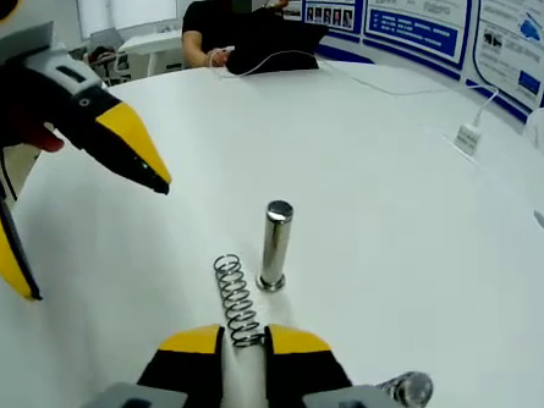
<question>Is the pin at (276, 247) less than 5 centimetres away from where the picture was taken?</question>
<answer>No.</answer>
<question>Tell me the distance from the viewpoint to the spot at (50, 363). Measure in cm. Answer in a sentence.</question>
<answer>It's about 8.3 centimetres away.</answer>
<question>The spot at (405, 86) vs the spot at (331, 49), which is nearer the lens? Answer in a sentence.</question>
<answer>The spot at (405, 86) is closest.</answer>
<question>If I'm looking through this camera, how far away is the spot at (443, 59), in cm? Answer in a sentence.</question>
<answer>The depth is 156.0 centimetres.</answer>
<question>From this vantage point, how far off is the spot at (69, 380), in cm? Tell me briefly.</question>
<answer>8.0 centimetres.</answer>
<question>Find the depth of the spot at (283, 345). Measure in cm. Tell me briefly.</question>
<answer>8.6 centimetres or so.</answer>
